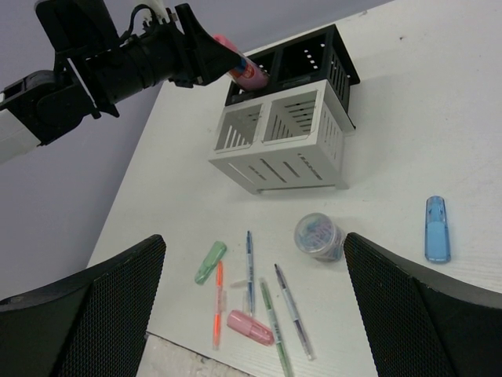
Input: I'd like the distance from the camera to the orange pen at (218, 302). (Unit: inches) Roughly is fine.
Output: 20 inches
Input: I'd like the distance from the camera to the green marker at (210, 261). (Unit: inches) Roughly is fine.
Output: 22 inches
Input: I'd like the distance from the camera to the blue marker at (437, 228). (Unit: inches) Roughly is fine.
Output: 15 inches
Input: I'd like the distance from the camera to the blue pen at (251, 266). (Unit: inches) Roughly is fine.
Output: 20 inches
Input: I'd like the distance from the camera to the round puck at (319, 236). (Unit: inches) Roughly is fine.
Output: 16 inches
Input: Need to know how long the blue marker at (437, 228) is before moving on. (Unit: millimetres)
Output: 86 millimetres
